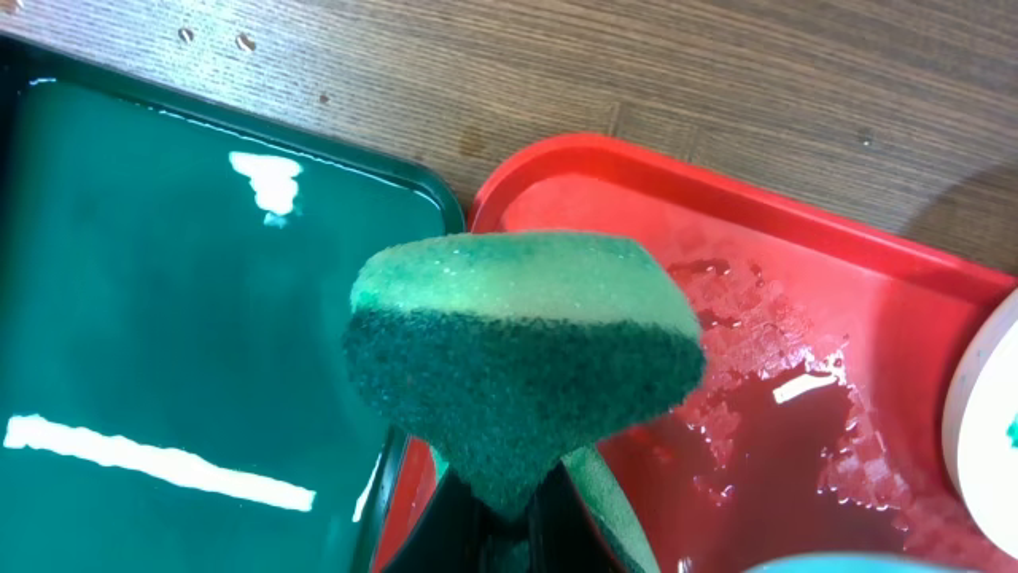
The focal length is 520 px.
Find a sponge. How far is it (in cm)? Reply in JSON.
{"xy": [520, 341], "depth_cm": 6.6}
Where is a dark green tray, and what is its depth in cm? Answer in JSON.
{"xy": [175, 285], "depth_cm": 20.6}
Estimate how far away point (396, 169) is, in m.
0.206
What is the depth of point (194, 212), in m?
0.203
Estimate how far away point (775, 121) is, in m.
0.224
